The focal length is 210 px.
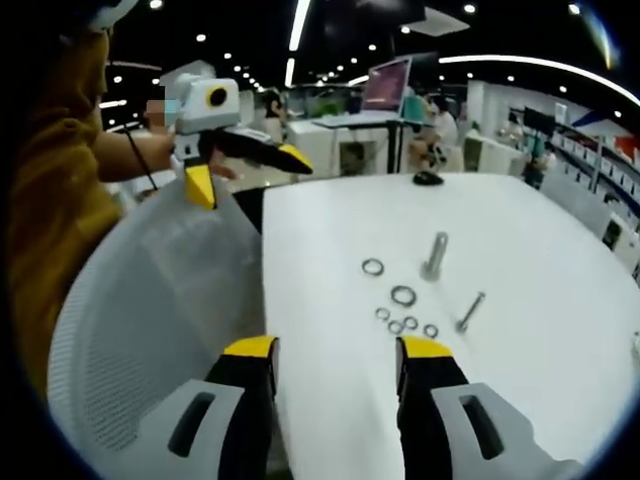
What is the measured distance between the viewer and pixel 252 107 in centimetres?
378.6

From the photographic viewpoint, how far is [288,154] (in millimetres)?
222

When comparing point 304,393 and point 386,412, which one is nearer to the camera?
point 386,412

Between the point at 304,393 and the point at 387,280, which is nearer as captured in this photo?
the point at 304,393

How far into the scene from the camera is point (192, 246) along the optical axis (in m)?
0.236

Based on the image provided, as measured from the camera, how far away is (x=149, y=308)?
15.1 centimetres

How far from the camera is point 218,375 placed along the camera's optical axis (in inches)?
2.68

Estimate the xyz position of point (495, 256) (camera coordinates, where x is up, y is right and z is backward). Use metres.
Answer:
(-0.027, 0.312, -0.287)

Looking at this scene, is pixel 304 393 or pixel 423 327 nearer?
pixel 304 393

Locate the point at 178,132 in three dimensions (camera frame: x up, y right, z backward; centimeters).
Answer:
(12.8, -17.0, -19.1)

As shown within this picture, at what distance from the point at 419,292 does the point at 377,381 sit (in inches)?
5.12

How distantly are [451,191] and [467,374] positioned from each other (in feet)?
1.681

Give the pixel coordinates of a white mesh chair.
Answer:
(150,300)

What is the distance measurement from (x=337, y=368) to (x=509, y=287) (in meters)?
0.281

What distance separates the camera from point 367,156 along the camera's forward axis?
2025 millimetres

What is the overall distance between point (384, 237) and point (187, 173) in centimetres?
30.4

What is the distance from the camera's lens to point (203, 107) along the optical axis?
18.0 centimetres

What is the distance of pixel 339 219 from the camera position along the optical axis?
41.0 centimetres
